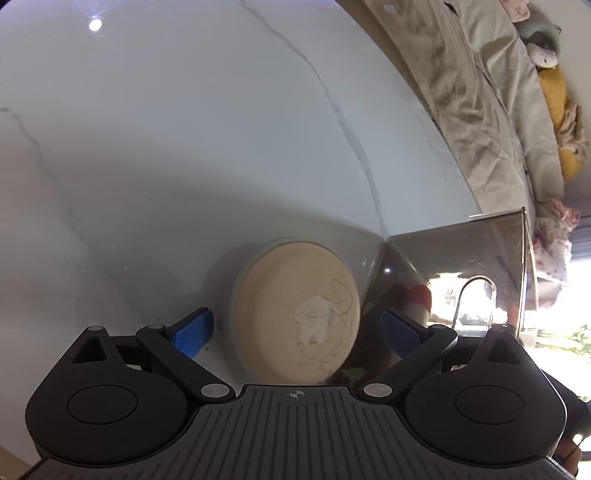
From where this photo was taken, how far away is the spot at column 217, row 48 (centimetres)? Reply in plain English.
16.7 centimetres.
Give me the range from the camera to the spot at column 221, row 72. Use centimetres. Reply in plain English.
It's 16.9 centimetres away.
Hey, which is nearer the camera, the spot at column 110, row 444 or the spot at column 361, row 98? Reply in plain English.
It's the spot at column 110, row 444.
depth from camera for the spot at column 366, row 297
Use centimetres. Reply in plain English.
I'd say 23.9 centimetres.
Depth to the spot at column 175, row 387, please. Use centimetres. Reply in plain English.
Its depth is about 6.0 centimetres.
